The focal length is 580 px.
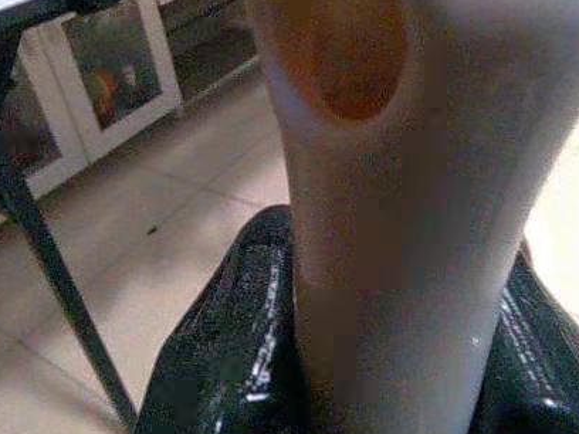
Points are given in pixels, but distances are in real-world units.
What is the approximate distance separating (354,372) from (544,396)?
0.060 ft

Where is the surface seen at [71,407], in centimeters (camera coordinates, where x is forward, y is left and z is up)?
(94.6, 34.1, -29.9)

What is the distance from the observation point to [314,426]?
0.217ft

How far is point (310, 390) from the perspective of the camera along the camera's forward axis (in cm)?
6.5

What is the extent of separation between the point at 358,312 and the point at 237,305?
0.61 inches

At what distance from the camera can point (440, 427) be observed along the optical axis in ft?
0.202

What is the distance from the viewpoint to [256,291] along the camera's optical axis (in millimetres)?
66

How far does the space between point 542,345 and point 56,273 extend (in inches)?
27.70

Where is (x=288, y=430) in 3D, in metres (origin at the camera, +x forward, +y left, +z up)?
(0.062, 0.000, -0.022)

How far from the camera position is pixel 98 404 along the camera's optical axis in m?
0.945

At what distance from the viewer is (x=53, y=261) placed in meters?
0.687

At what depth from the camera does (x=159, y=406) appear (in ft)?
0.192

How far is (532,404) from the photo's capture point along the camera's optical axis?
0.181 ft

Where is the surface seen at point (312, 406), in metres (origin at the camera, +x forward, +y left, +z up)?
(0.065, -0.003, -0.021)

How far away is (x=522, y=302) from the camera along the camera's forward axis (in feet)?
0.209
